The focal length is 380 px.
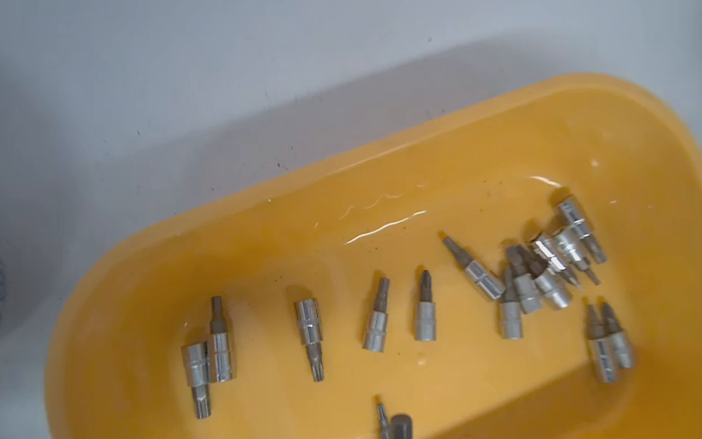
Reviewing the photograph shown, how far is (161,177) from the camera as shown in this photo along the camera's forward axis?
0.203 metres

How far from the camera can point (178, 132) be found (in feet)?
0.683

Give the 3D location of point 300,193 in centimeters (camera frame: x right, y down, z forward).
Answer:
(-1.9, -0.8, 15.0)

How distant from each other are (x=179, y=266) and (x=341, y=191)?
0.072 metres

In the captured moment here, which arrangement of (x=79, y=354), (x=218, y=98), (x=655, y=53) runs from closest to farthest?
(x=79, y=354) < (x=218, y=98) < (x=655, y=53)

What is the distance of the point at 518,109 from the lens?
0.155 meters

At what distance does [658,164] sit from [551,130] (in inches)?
1.88

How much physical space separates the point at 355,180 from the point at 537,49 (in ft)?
0.494

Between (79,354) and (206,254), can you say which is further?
(206,254)

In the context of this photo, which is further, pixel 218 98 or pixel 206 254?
pixel 218 98

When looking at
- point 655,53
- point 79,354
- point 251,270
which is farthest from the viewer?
point 655,53

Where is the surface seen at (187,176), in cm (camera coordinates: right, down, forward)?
(-8.3, -1.9, 20.4)

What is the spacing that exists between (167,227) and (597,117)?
0.600 feet

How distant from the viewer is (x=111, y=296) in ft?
0.459

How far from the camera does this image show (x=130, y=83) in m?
0.211

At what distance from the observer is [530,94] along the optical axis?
0.153 m

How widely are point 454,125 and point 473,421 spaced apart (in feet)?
0.457

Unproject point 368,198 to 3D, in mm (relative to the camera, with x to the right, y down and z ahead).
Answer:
(9, -8, 181)

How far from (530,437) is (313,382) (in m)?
0.116

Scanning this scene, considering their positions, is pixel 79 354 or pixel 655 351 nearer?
pixel 79 354

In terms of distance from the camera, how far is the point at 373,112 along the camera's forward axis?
21.8cm

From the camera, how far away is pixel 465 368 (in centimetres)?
19.3

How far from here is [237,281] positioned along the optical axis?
189 mm
